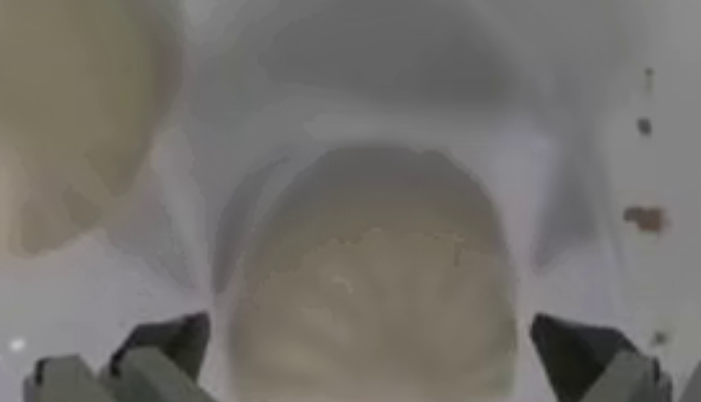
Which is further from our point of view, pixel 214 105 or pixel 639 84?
pixel 639 84

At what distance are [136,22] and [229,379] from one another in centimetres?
10.6

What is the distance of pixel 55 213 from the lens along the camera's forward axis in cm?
22.2

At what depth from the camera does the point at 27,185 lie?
8.62 inches

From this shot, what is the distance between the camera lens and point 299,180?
9.64 inches

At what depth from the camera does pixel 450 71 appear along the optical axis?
0.800 ft

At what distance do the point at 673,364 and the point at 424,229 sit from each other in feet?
0.334

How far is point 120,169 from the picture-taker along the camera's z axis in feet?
0.741

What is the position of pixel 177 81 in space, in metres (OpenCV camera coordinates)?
(-0.048, -0.033, 0.235)

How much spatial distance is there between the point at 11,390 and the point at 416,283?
11.4 centimetres

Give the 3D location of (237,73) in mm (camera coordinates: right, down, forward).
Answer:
(-32, -36, 238)

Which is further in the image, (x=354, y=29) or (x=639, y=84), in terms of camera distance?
(x=639, y=84)

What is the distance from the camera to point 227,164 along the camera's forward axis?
9.48 inches

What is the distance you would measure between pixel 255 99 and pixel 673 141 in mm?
134

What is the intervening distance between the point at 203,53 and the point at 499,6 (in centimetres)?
9.1

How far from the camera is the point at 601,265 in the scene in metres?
0.261

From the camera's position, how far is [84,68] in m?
0.223

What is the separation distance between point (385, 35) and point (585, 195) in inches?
3.01

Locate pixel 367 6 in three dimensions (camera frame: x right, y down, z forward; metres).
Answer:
(0.005, -0.054, 0.237)

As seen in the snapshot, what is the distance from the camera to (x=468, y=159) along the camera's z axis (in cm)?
25.1
